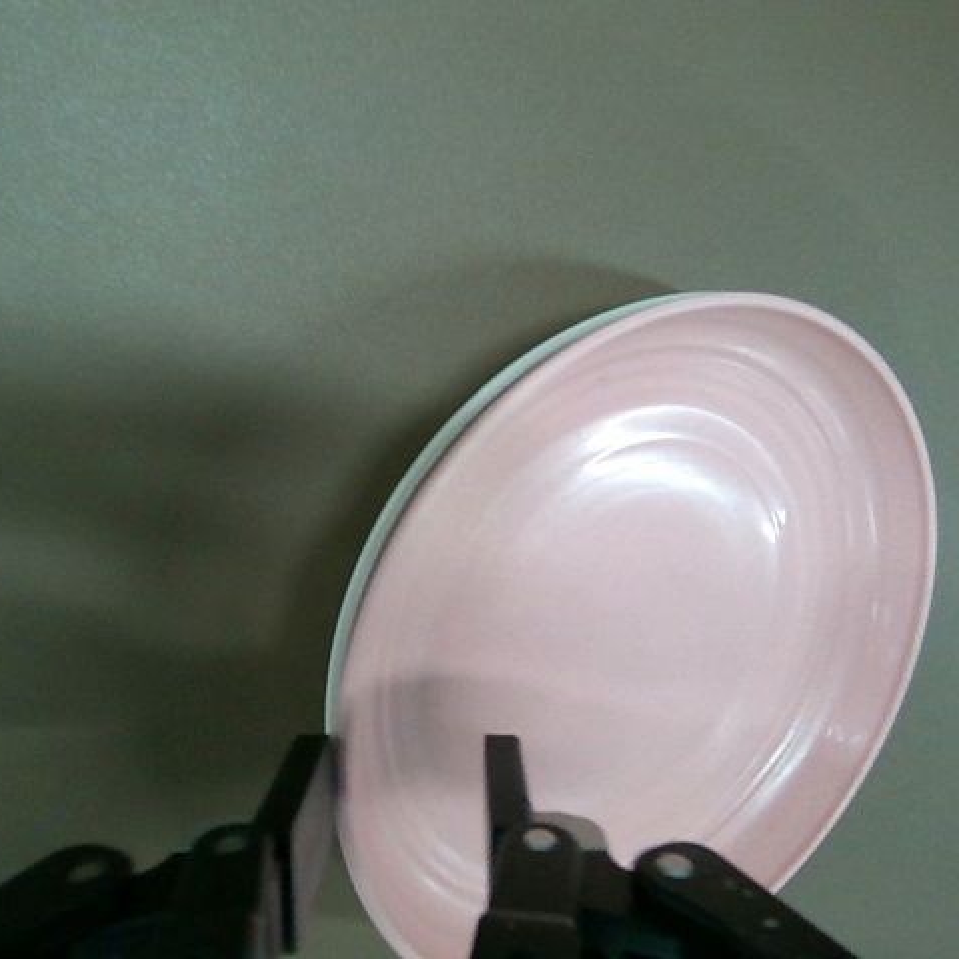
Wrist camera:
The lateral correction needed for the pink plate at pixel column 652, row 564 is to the right.
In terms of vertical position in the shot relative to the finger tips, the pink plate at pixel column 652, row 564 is further up.
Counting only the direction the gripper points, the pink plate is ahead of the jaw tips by 3.3 centimetres.
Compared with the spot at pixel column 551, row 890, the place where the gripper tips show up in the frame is higher.
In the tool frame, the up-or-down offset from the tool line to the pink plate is 4.0 centimetres up.
